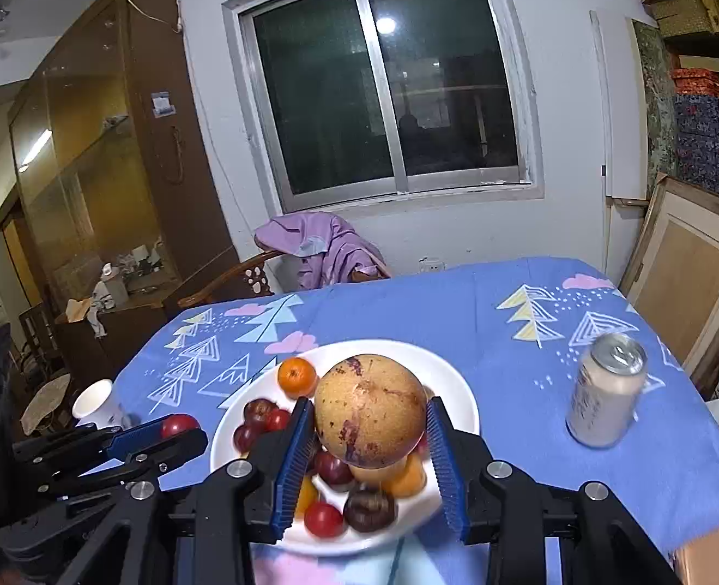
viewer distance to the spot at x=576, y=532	5.2 cm
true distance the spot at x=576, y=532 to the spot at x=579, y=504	0.7 cm
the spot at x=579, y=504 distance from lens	5.7 cm
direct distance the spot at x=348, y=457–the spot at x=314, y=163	150.5 cm
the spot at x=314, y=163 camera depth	145.2 cm
